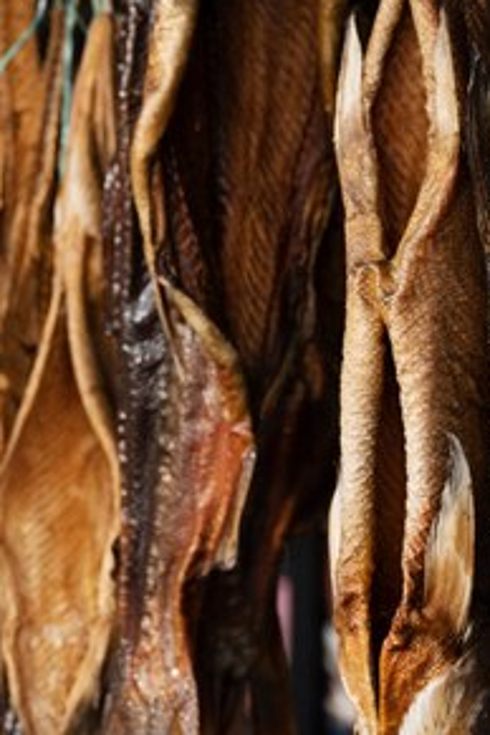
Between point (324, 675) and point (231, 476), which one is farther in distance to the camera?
point (324, 675)

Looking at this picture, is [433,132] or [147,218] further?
[147,218]

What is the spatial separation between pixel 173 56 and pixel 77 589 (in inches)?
23.1

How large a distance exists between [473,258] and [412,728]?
371mm

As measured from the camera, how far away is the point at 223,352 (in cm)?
211

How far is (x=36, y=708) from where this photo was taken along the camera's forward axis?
2.35 m

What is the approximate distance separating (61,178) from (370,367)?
71 centimetres

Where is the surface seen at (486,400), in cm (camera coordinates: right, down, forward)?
(19, 3, 178)

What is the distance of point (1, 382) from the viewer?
98.2 inches

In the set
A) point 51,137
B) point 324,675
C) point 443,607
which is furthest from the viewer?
point 324,675

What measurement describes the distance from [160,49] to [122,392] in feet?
1.09

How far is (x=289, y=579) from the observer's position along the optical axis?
453cm

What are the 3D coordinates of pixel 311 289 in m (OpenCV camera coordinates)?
(0.06, -0.08, 2.20)

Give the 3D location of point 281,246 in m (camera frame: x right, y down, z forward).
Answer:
(0.04, -0.12, 2.21)

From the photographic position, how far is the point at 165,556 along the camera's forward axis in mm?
2126

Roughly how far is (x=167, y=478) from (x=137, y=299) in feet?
0.61

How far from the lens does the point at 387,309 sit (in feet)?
5.90

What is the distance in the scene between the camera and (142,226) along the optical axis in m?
2.14

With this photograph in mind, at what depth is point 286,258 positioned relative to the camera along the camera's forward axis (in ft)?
7.23

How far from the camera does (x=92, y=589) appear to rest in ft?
7.77

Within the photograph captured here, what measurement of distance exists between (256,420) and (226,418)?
34 millimetres

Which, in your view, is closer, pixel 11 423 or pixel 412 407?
pixel 412 407

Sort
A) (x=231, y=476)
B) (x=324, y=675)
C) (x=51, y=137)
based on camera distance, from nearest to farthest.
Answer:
(x=231, y=476)
(x=51, y=137)
(x=324, y=675)
